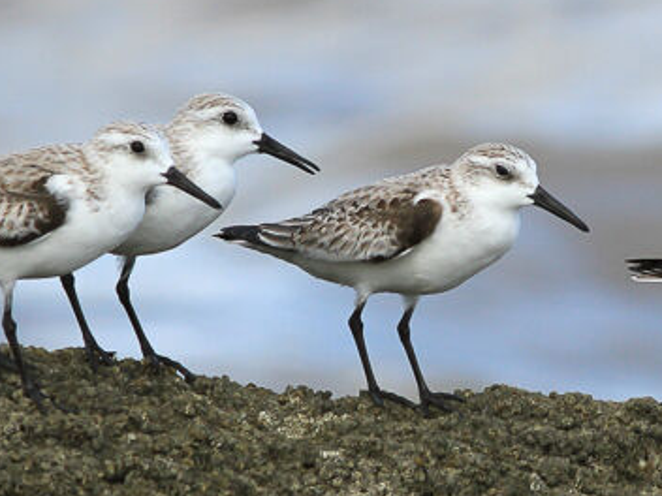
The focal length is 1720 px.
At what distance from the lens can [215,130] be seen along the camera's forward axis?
12.6 meters

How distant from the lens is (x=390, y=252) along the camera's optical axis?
11.7m

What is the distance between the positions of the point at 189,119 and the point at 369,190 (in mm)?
1507

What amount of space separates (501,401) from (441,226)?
1.31 m

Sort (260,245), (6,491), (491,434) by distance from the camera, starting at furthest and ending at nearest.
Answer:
(260,245)
(491,434)
(6,491)

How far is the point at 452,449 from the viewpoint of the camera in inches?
400

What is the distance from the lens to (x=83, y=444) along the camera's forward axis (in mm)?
9616

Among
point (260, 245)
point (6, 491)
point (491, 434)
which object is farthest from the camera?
point (260, 245)

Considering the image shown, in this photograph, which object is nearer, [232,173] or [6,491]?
[6,491]

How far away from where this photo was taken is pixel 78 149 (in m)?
11.4

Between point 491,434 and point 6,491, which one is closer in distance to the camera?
point 6,491

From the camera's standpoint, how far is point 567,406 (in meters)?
11.1

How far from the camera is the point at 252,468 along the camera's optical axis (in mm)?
9776

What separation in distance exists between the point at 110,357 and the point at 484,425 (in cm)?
244

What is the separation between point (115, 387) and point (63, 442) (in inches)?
39.0

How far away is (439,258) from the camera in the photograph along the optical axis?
1174 cm

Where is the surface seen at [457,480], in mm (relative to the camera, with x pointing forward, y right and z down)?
(9872, 731, 1339)

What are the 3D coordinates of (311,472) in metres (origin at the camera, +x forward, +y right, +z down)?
(9.85, -0.11, 1.29)

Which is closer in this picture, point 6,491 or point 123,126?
point 6,491

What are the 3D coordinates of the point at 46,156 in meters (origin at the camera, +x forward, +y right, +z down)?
(11.19, -1.82, -0.58)

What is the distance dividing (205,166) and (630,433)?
149 inches

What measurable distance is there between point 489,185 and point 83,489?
4.09 metres

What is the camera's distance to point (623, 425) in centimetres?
1074
